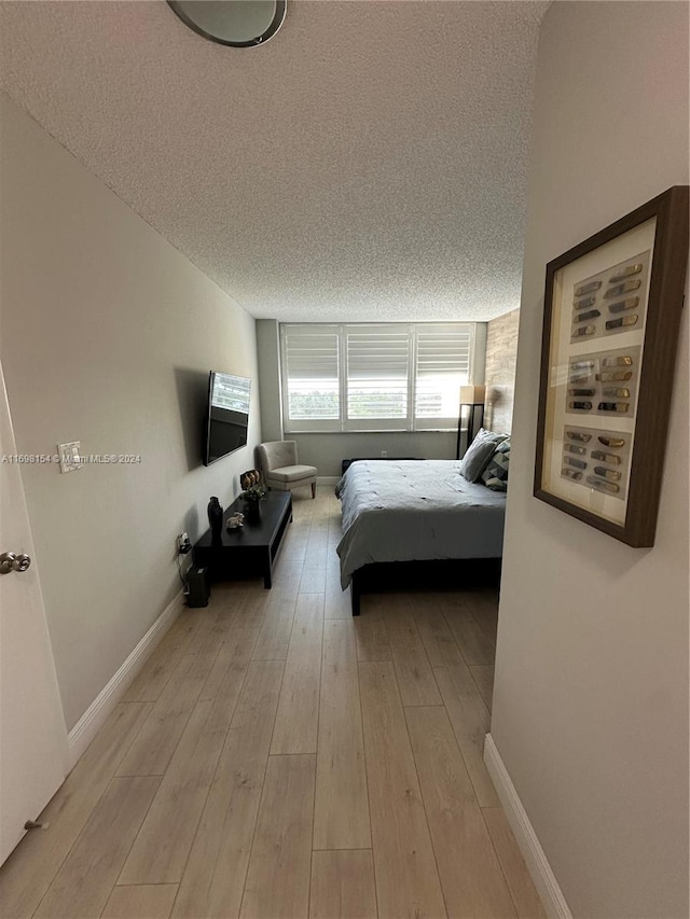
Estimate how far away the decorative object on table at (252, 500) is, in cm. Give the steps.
Edges: (255, 484), (249, 521)
Actual span ~ 34.2 cm
Span in the image = sqrt((255 - 249)**2 + (521 - 484)**2) = 37 px
Focal length ~ 370 px
Distance = focal length * actual span / span in the image = 370 * 34.2 / 37 = 342.0 cm
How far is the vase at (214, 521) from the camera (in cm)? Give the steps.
Edges: (214, 496), (214, 540)
Actual span ~ 32.8 cm
Span in the image = 540 - 496 = 44 px
Distance = focal length * actual span / span in the image = 370 * 32.8 / 44 = 275.8 cm
